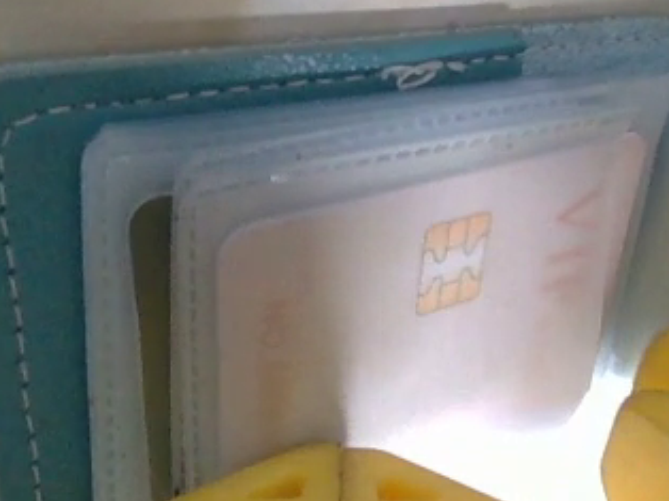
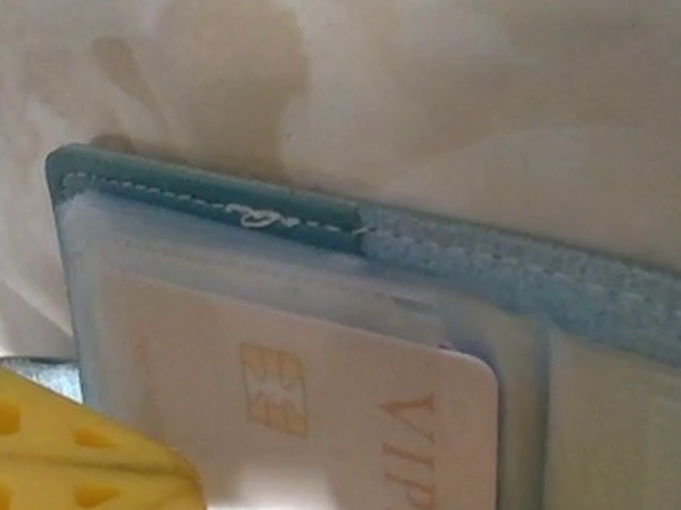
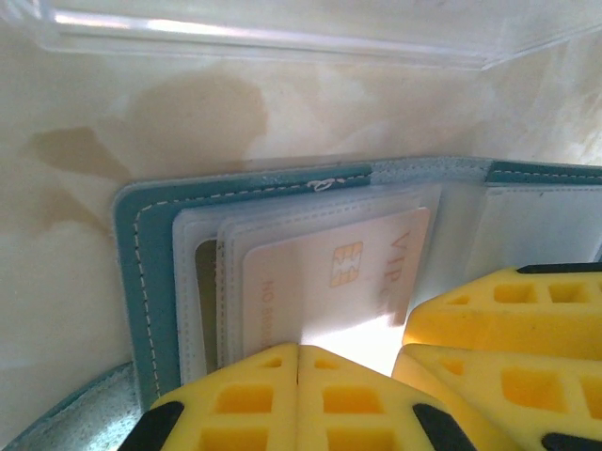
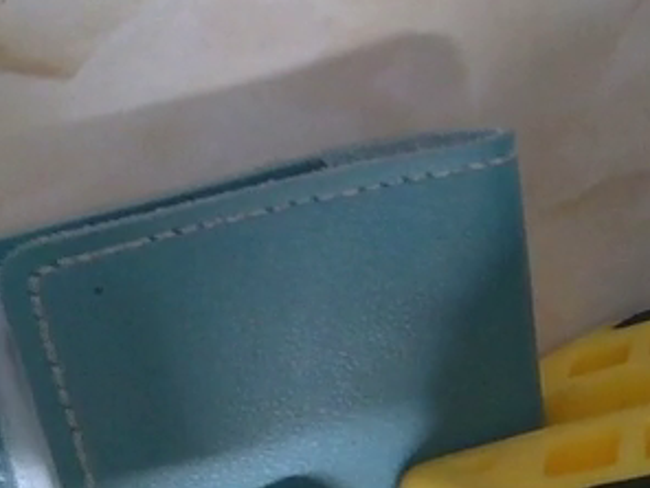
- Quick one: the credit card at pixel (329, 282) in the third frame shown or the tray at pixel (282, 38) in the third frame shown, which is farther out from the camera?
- the credit card
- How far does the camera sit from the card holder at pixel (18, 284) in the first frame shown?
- 71 mm
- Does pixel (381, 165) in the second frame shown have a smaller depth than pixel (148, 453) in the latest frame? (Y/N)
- Y
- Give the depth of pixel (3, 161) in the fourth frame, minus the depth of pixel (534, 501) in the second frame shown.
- 29 mm
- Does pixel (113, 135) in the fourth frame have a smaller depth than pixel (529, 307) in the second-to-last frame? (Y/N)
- N
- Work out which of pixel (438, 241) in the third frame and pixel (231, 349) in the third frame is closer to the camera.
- pixel (231, 349) in the third frame
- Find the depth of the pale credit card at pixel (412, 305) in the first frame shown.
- 91 mm
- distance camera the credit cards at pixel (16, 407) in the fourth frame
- 107 mm
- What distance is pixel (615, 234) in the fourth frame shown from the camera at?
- 151 mm
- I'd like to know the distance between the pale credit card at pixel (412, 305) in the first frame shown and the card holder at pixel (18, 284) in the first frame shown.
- 40 mm
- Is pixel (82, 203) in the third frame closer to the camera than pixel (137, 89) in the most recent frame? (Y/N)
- Y
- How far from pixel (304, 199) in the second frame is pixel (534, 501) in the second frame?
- 41 mm
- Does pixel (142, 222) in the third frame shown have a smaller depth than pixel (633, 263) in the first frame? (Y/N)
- Y
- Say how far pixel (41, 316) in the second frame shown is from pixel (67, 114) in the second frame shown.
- 46 mm
